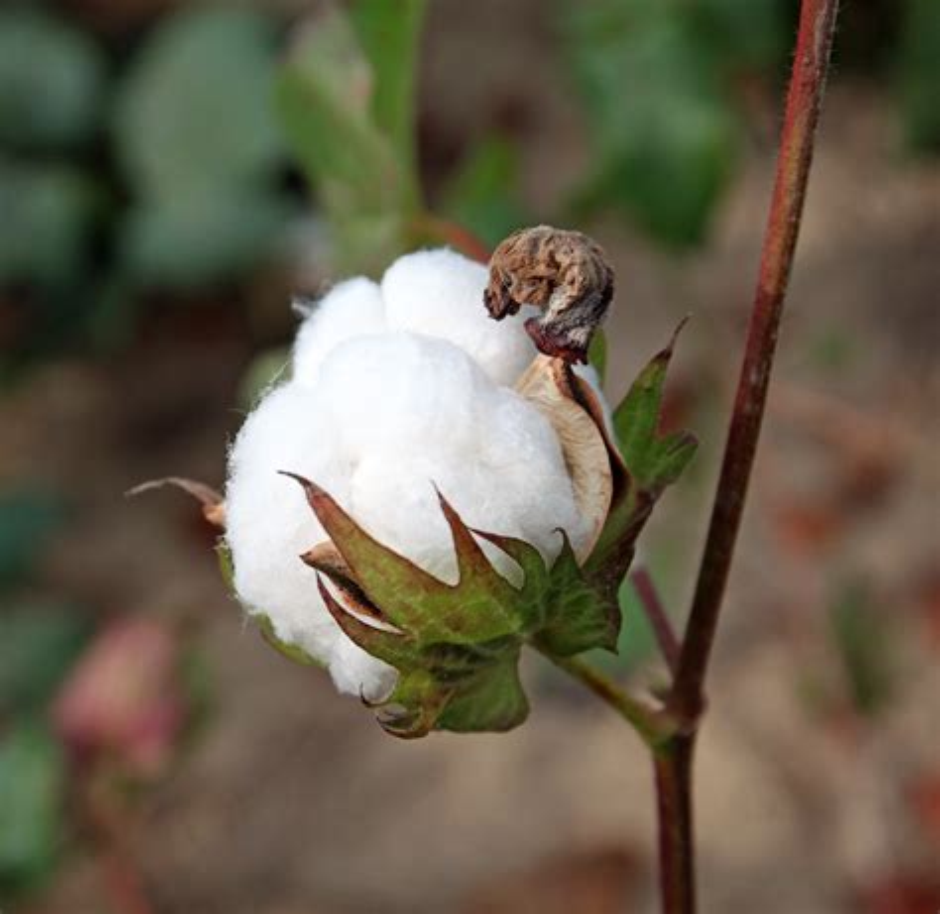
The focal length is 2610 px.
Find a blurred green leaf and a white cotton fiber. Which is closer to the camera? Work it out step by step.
Blurred green leaf: at (340, 119), depth ≈ 54.4 cm
White cotton fiber: at (393, 447), depth ≈ 35.7 cm
Comparison: 35.7 < 54.4
Answer: white cotton fiber
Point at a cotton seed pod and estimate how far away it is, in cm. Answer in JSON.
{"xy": [439, 496], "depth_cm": 35.1}
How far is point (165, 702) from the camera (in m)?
0.76
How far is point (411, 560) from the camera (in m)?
0.36
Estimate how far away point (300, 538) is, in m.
0.36
